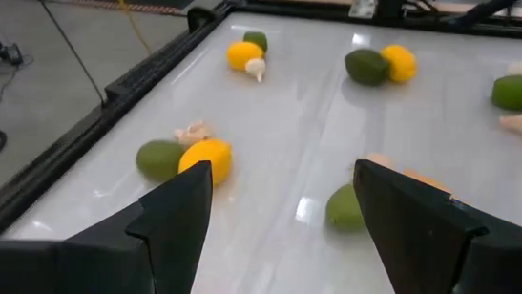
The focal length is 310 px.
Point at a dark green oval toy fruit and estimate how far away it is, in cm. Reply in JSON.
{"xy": [160, 152], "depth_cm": 36.0}
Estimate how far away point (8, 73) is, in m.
2.263
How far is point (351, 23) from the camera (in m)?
0.671
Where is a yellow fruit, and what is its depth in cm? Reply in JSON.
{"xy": [211, 150], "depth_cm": 35.3}
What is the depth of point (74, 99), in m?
1.969
